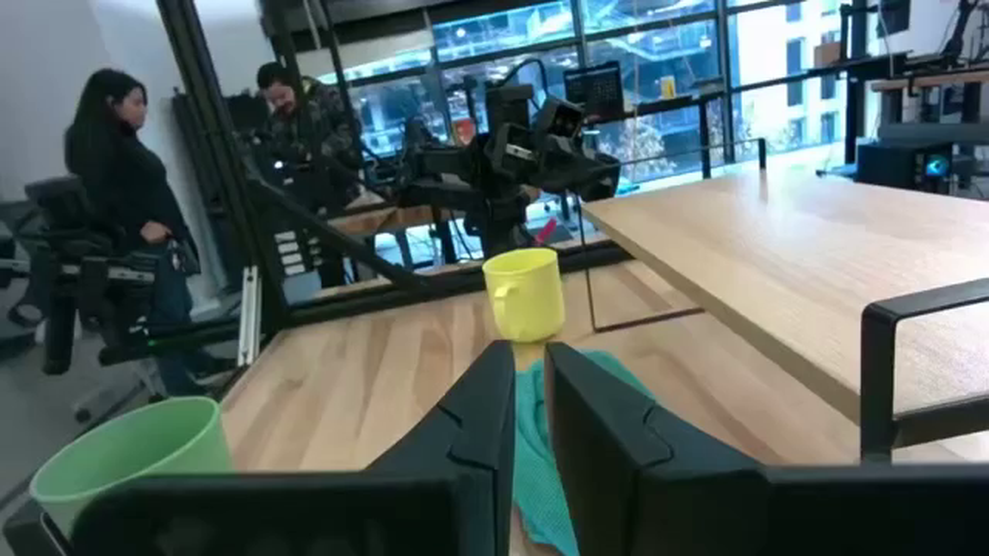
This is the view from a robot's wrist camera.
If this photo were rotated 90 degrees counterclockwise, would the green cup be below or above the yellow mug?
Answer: below
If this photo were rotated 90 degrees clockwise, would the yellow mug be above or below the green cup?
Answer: below
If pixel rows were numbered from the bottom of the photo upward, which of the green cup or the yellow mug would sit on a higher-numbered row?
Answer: the yellow mug
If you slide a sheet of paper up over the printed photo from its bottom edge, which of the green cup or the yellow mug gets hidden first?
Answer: the green cup
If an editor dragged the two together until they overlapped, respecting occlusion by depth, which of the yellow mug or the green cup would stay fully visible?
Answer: the green cup
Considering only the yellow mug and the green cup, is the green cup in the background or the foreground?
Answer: the foreground
